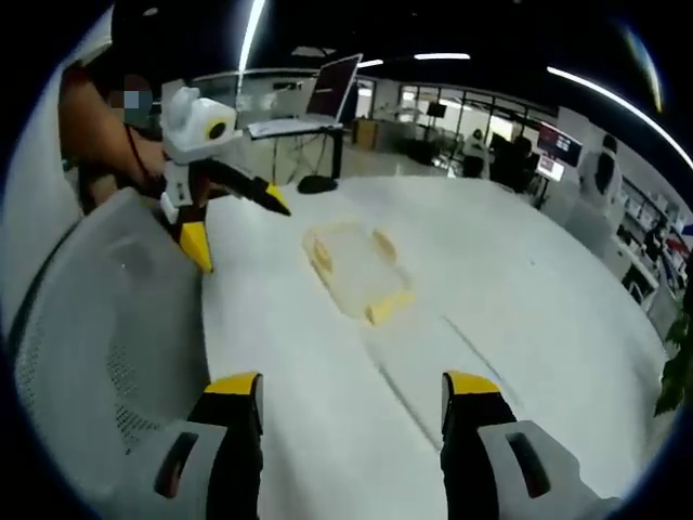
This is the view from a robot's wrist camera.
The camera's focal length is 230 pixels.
[request] Is the spot at 470,119 farther from the camera than the spot at 287,372?
[reply] yes
[request] Checking: how far is the spot at 242,323 from my camera right now?
[reply] 0.23 metres
[request] Report the point-to-point distance between the spot at 470,119 and the spot at 509,295.
[reply] 5.57 metres
[request] distance camera the spot at 201,106
[reply] 0.16 metres
[request] Tell me: the spot at 368,446 or the spot at 457,169, which is nearer the camera?
[reply] the spot at 368,446
[request] How far does the spot at 287,372 sit from the spot at 242,323?
[reply] 0.08 metres
